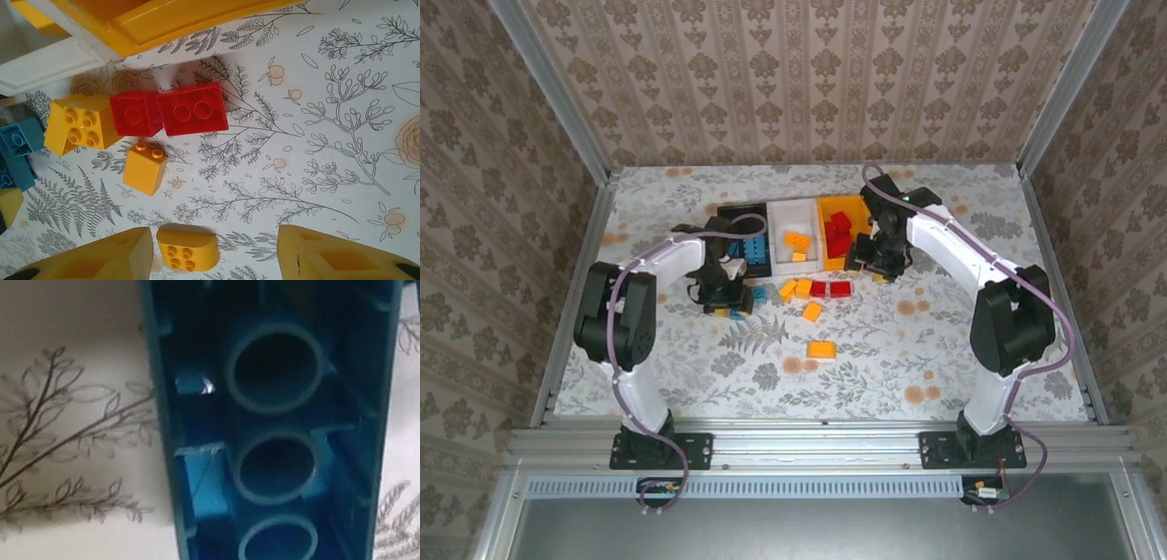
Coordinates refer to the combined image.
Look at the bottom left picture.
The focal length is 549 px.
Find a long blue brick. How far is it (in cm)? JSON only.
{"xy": [270, 431], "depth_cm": 7.5}
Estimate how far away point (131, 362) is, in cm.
9.0
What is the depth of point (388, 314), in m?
0.07
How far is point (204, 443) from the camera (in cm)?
7.6
